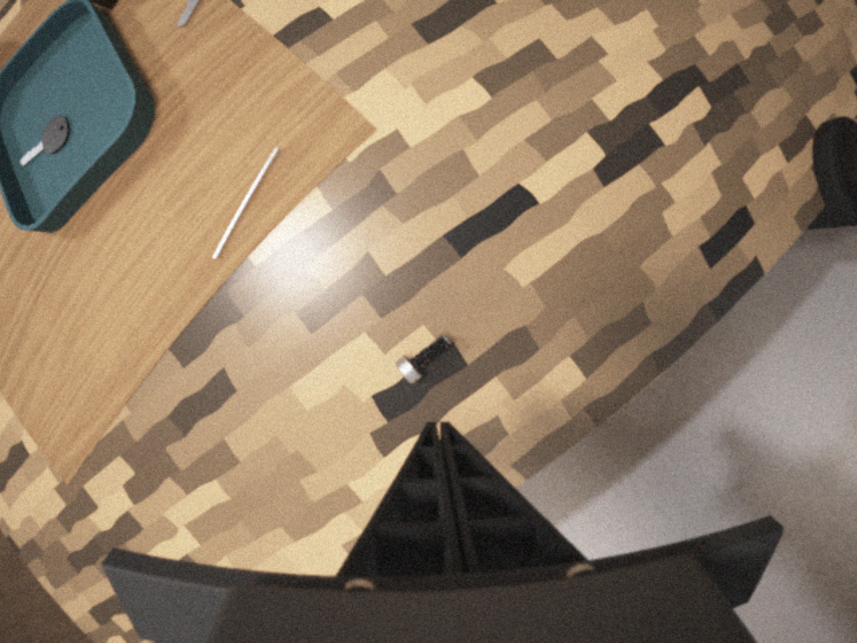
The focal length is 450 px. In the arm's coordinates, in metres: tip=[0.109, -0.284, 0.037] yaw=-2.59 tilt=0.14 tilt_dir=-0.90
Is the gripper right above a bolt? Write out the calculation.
Bolt: at (419, 359)
Spot straight below the gripper: (424, 363)
Gap right in the picture ≈ -0.003 m
Gap up in the picture ≈ 0.004 m
Picture right, in the arm's axes = (cos(yaw), sin(yaw)) = (cos(-2.59), sin(-2.59)) = (-0.852, -0.524)
Picture up, in the arm's axes = (-sin(yaw), cos(yaw)) = (0.524, -0.852)
Move = gap right × picture right + gap up × picture up = -0.003 × (-0.852, -0.524) + 0.004 × (0.524, -0.852) = (0.005, -0.002) m
Goal = tip + move = (0.109, -0.284) + (0.005, -0.002) = (0.114, -0.286) m
Length of the move = √(0.005² + (-0.002)²) = 0.005 m
Lined up (within 0.02 m)? 0.005 < 0.02, so yes
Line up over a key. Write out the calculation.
Key: at (50, 138)
Spot straight below the gripper: (424, 363)
Gap right in the picture ≈ -0.259 m
Gap up in the picture ≈ 0.156 m
Picture right, in the arm's axes = (cos(yaw), sin(yaw)) = (cos(-2.59), sin(-2.59)) = (-0.852, -0.524)
Picture up, in the arm's axes = (-sin(yaw), cos(yaw)) = (0.524, -0.852)
Move = gap right × picture right + gap up × picture up = -0.259 × (-0.852, -0.524) + 0.156 × (0.524, -0.852) = (0.302, 0.003) m
Goal = tip + move = (0.109, -0.284) + (0.302, 0.003) = (0.411, -0.281) m
Length of the move = √(0.302² + 0.003²) = 0.302 m
Already lined up (within 0.02 m)? 0.302 ≥ 0.02, so no
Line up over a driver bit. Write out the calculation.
Driver bit: at (244, 202)
Spot straight below the gripper: (424, 363)
Gap right in the picture ≈ -0.101 m
Gap up in the picture ≈ 0.092 m
Picture right, in the arm's axes = (cos(yaw), sin(yaw)) = (cos(-2.59), sin(-2.59)) = (-0.852, -0.524)
Picture up, in the arm's axes = (-sin(yaw), cos(yaw)) = (0.524, -0.852)
Move = gap right × picture right + gap up × picture up = -0.101 × (-0.852, -0.524) + 0.092 × (0.524, -0.852) = (0.134, -0.025) m
Goal = tip + move = (0.109, -0.284) + (0.134, -0.025) = (0.243, -0.309) m
Length of the move = √(0.134² + (-0.025)²) = 0.136 m
Already lined up (within 0.02 m)? 0.136 ≥ 0.02, so no
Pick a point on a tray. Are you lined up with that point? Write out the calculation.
Tray: at (76, 93)
Spot straight below the gripper: (424, 363)
Gap right in the picture ≈ -0.239 m
Gap up in the picture ≈ 0.187 m
Picture right, in the arm's axes = (cos(yaw), sin(yaw)) = (cos(-2.59), sin(-2.59)) = (-0.852, -0.524)
Picture up, in the arm's axes = (-sin(yaw), cos(yaw)) = (0.524, -0.852)
Move = gap right × picture right + gap up × picture up = -0.239 × (-0.852, -0.524) + 0.187 × (0.524, -0.852) = (0.302, -0.034) m
Goal = tip + move = (0.109, -0.284) + (0.302, -0.034) = (0.411, -0.318) m
Length of the move = √(0.302² + (-0.034)²) = 0.304 m
Lined up (within 0.02 m)? 0.304 ≥ 0.02, so no
